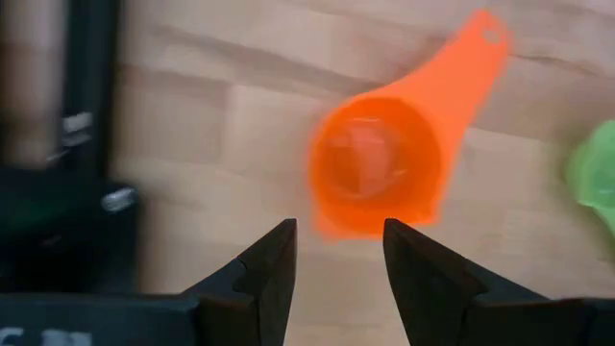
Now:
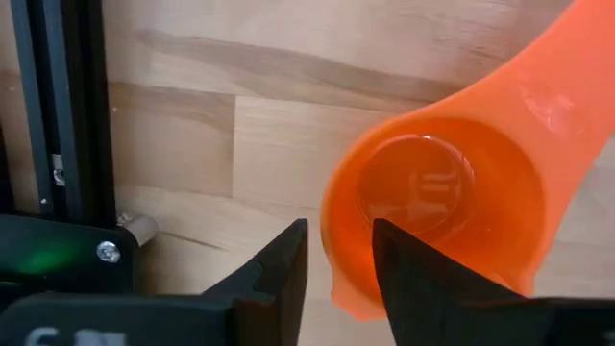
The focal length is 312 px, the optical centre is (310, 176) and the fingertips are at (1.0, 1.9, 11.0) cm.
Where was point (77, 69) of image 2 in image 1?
[105, 49]
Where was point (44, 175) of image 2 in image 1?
[57, 134]
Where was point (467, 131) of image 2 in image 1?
[396, 111]
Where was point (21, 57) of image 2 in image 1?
[54, 35]
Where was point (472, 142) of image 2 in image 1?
[401, 121]
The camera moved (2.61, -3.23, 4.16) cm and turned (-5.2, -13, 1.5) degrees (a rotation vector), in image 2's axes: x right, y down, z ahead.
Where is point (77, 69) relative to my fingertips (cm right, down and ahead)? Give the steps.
Same point in image 1: (105, 49)
Lens distortion: small
Without the rotation = (105, 49) rotated by (5.2, 13, -1.5) degrees = (186, 36)
Parallax in x = 186 − 77 = 109 px
Pixels from centre = 186 − 310 = -124 px
Depth = (focal length × move right − pixels from centre × move ahead) ÷ parallax = (312 × 2.61 − (-124) × 4.16) ÷ 109 = (814.32 − (-515.84)) ÷ 109 = 1330.16 ÷ 109 = 12.2 cm
Right of the camera ≈ -9.3 cm
Down from the camera ≈ -4.2 cm
From the fingertips = (right, down, depth) − fingertips = (-9.3, -4.2, 12.2) − (1.0, 1.9, 11.0) = (-10.3, -6.1, 1.2) cm
If I closed now, would that point be between the fingertips? no
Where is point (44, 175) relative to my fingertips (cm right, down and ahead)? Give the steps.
Same point in image 1: (57, 134)
Lens distortion: small
Without the rotation = (57, 134) rotated by (5.2, 13, -1.5) degrees = (154, 117)
Parallax in x = 154 − 44 = 110 px
Pixels from centre = 154 − 310 = -156 px
Depth = (focal length × move right − pixels from centre × move ahead) ÷ parallax = (312 × 2.61 − (-156) × 4.16) ÷ 110 = (814.32 − (-648.96)) ÷ 110 = 1463.28 ÷ 110 = 13.3 cm
Right of the camera ≈ -11.5 cm
Down from the camera ≈ 0.0 cm
From the fingertips = (right, down, depth) − fingertips = (-11.5, 0.0, 13.3) − (1.0, 1.9, 11.0) = (-12.5, -1.9, 2.3) cm
If I closed now, would that point be between the fingertips? no
